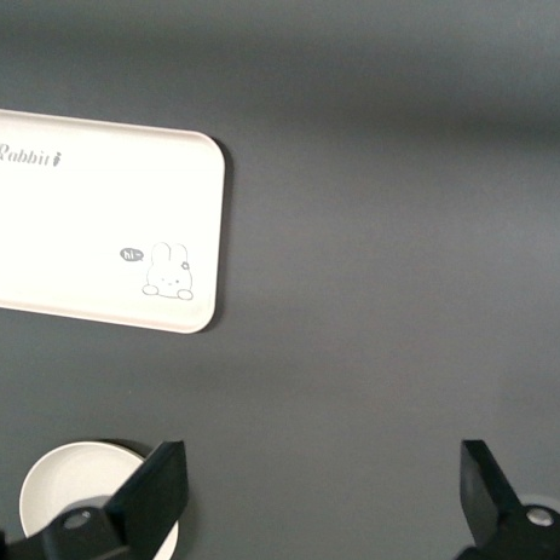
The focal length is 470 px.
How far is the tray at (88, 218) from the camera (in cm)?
53.7
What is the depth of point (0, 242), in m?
0.540
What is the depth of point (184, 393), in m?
0.558
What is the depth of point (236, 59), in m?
0.490
